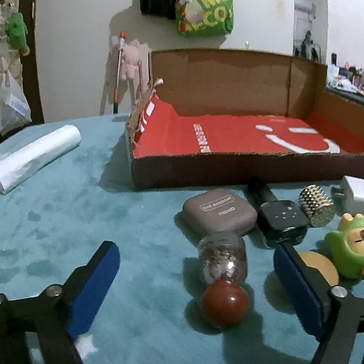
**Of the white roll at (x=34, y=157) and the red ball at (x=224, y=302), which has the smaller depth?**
the red ball

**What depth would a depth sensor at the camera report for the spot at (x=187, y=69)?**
39.0 cm

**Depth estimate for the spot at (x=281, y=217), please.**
15.2 cm

